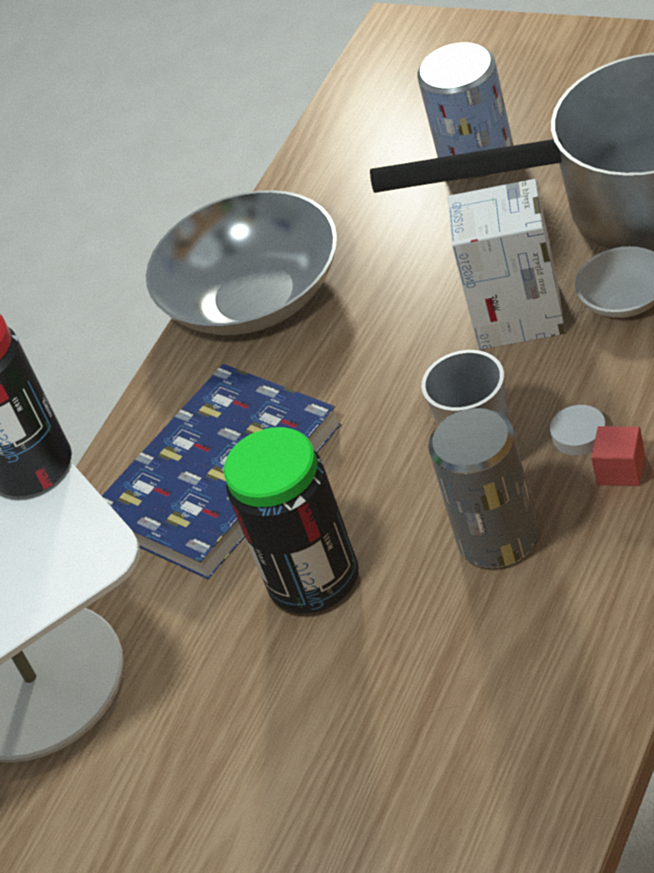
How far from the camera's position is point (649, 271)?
1.737 m

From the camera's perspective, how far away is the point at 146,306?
10.020ft

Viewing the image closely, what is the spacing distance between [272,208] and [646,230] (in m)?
0.362

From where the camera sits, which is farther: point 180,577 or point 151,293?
point 151,293

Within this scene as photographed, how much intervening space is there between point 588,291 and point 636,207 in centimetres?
8.4

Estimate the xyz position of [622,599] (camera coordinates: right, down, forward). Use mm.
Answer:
(226, 125, 1512)

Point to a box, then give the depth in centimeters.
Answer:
(506, 264), 166.2 centimeters

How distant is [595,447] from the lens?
5.176 ft

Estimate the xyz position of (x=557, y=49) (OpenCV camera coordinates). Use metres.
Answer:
(0.233, -0.392, 2.002)

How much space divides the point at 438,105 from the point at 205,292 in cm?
28.0

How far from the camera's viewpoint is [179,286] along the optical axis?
1.859 meters

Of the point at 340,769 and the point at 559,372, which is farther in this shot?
the point at 559,372

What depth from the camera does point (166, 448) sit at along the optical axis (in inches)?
67.32

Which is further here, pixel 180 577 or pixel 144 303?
pixel 144 303

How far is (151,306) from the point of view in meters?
3.051

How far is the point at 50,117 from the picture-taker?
3.464 m

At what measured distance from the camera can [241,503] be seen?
149.5 cm

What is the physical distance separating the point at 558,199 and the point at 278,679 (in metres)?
0.571

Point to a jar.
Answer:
[290,520]
